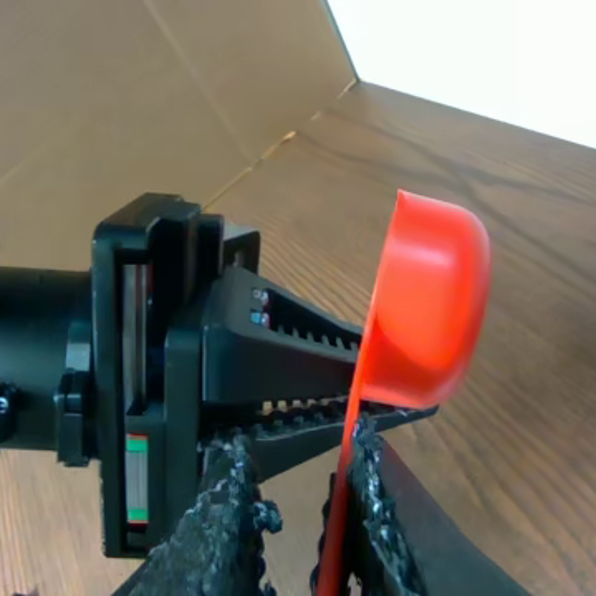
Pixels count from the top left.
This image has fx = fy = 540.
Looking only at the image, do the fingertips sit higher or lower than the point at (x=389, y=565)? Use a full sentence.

The fingertips are higher in the image.

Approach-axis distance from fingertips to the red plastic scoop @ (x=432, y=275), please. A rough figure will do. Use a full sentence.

The forward distance from the fingertips along the tool axis to the red plastic scoop @ (x=432, y=275) is 0.06 m.

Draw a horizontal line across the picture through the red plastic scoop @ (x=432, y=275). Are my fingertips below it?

Yes.

